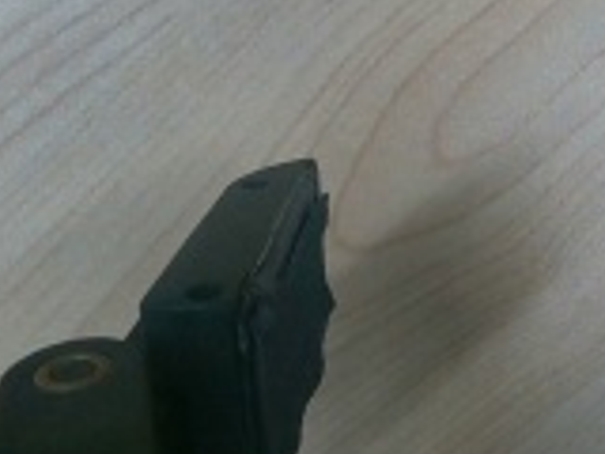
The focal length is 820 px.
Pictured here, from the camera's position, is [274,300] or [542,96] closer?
[274,300]

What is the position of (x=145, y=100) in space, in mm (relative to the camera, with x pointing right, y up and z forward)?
(-24, 20, 138)

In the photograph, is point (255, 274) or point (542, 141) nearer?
point (255, 274)

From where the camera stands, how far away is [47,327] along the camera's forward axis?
0.141 meters

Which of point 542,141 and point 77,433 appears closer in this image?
point 77,433

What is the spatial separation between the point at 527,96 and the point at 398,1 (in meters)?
0.026

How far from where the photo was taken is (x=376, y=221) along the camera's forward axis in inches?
5.41

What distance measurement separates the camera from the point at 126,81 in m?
0.138

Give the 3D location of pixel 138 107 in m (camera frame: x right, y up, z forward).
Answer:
(-0.025, 0.019, 0.138)

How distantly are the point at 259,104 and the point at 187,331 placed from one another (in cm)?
6.6

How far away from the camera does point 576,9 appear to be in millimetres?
133

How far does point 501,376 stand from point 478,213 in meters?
0.028

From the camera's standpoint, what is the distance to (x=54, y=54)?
138 mm

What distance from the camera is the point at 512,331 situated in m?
0.137

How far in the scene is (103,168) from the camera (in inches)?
5.48

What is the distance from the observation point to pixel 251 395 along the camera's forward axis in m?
0.078

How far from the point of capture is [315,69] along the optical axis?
136 mm

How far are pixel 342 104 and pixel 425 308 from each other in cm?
3.7

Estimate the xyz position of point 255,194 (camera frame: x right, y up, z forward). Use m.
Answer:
(-0.005, 0.004, 0.101)

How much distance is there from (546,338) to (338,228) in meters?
0.040

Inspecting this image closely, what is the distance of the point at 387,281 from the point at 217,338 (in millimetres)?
64
